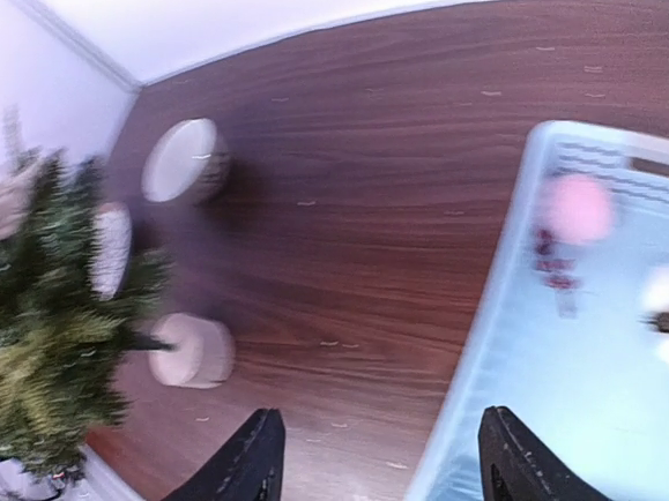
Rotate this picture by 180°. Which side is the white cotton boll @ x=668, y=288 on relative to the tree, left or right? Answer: Left.
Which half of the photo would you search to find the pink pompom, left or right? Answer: Right.
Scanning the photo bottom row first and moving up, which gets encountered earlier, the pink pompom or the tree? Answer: The tree.
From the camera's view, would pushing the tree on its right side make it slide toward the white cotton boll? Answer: No.
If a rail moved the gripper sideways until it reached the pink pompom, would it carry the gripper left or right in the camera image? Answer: Right.
